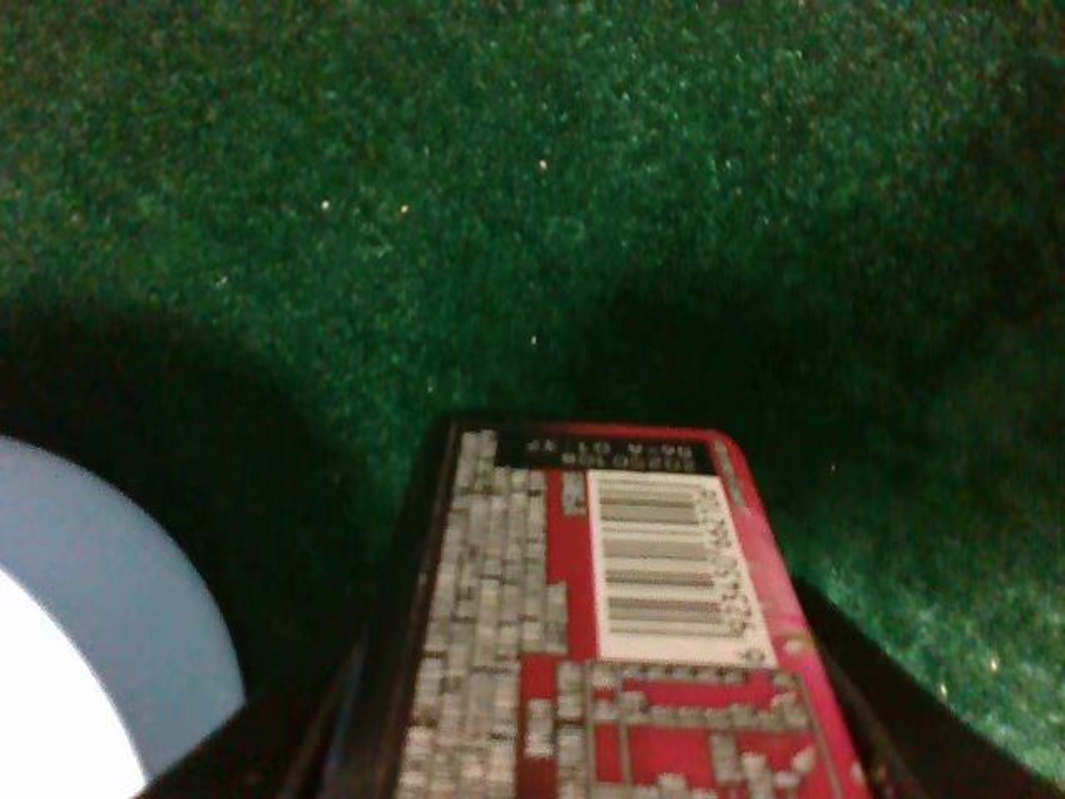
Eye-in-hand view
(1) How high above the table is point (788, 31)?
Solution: 0.0 cm
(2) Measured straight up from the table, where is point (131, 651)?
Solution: 5.0 cm
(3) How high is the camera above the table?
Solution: 17.7 cm
